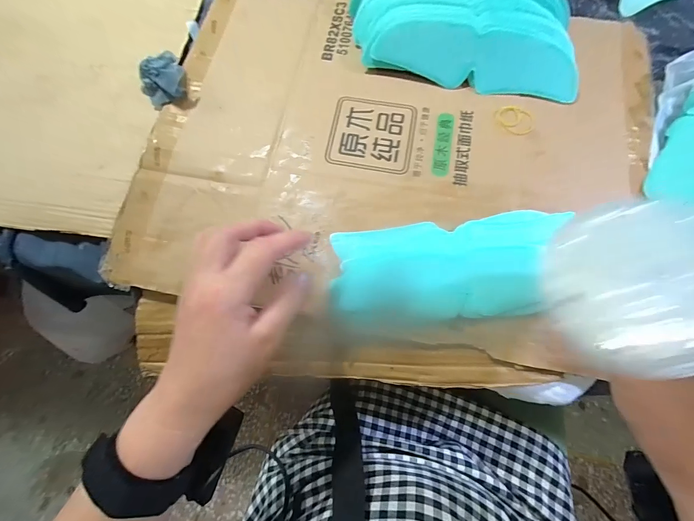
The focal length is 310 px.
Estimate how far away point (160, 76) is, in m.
0.334
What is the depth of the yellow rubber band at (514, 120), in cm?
33.4
